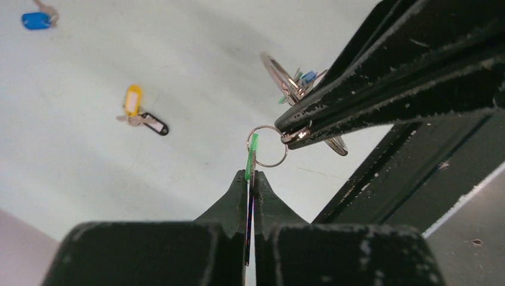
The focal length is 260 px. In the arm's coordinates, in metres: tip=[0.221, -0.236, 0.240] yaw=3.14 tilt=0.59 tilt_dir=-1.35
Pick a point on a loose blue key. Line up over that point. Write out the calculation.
Loose blue key: pixel (36, 21)
Spot straight below the gripper: (277, 109)
Error right in the picture ≈ -0.353 m
Error up in the picture ≈ 0.126 m
Picture right, in the arm's axes = (cos(yaw), sin(yaw)) = (cos(3.14), sin(3.14)) = (-1.000, 0.002)
Picture up, in the arm's axes = (-sin(yaw), cos(yaw)) = (-0.002, -1.000)
Move = error right × picture right + error up × picture up = -0.353 × (-1.000, 0.002) + 0.126 × (-0.002, -1.000) = (0.353, -0.127) m
Goal = tip + move = (0.221, -0.236) + (0.353, -0.127) = (0.574, -0.363) m
Length of the move = √(0.353² + (-0.127)²) = 0.375 m
Lined up to begin with (within 0.02 m)? 0.375 ≥ 0.02, so no
